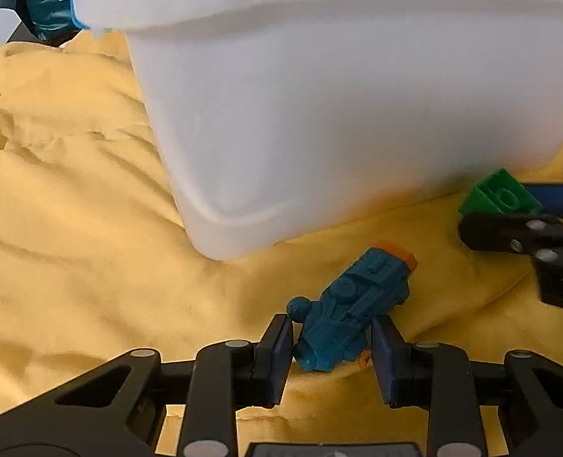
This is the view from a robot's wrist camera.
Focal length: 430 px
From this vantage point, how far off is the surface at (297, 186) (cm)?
Approx. 17 centimeters.
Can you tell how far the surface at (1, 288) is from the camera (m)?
Approx. 0.18 meters.
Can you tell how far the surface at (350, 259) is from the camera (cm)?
Approx. 20 centimeters.
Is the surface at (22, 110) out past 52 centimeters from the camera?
No.
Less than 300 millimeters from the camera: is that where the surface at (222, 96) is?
Yes.
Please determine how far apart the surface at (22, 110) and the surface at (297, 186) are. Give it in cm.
Approx. 25 centimeters.
